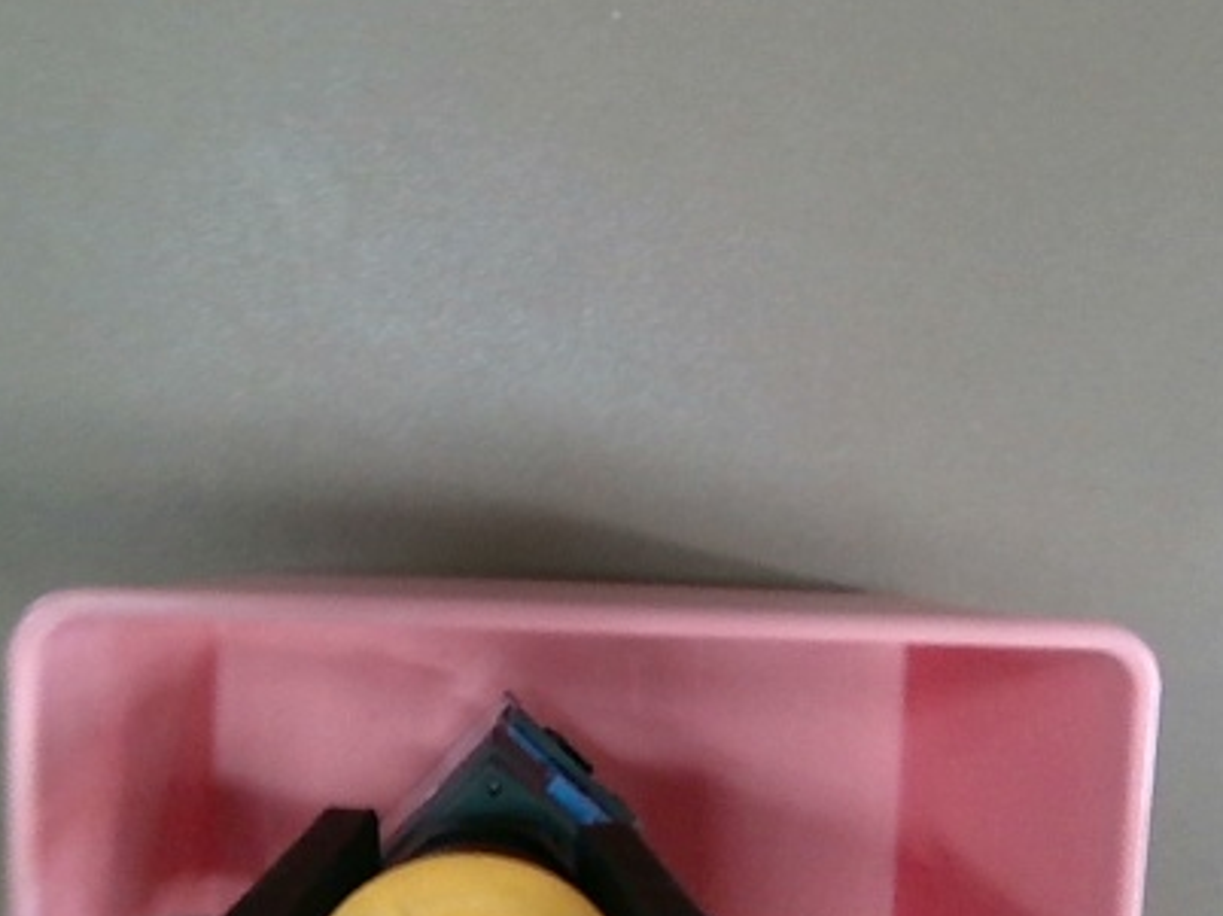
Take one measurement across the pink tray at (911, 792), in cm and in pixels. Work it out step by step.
Actual span ≈ 14.6 cm
Edges: (9, 779), (1147, 813)
Apparent span = sqrt((1147 - 9)^2 + (813 - 779)^2) = 1139 px
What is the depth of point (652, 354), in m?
0.22
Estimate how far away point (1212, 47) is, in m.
0.22
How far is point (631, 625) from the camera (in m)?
0.16
